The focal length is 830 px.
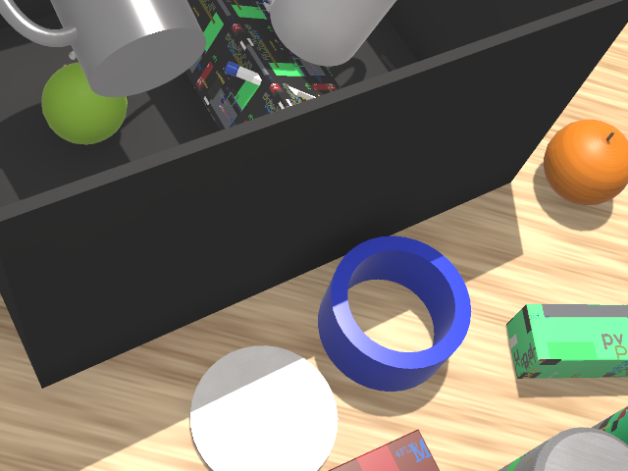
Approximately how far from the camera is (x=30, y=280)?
0.411 metres

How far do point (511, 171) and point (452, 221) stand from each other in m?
0.063

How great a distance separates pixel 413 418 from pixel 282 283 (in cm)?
13.4

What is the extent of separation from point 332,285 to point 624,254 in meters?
0.268

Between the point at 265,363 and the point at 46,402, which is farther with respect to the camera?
the point at 265,363

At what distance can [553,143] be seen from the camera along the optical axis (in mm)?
666

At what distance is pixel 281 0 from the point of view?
0.607 meters

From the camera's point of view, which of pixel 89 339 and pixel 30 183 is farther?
pixel 30 183

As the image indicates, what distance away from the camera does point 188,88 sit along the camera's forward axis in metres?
0.674

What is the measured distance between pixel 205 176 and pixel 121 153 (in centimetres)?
24.2

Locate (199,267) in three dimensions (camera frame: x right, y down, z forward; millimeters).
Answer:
(-70, 19, 506)

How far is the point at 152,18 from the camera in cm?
47.0

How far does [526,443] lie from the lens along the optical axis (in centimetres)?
58.5

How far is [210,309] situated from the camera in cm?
57.9

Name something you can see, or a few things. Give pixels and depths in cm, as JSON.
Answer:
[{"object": "coaster", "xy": [263, 412], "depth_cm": 55.7}]

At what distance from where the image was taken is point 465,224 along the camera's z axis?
26.15 inches

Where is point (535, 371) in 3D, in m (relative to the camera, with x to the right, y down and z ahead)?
(0.158, 0.097, 0.595)

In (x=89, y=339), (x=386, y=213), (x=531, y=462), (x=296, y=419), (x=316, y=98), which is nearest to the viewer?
(x=316, y=98)
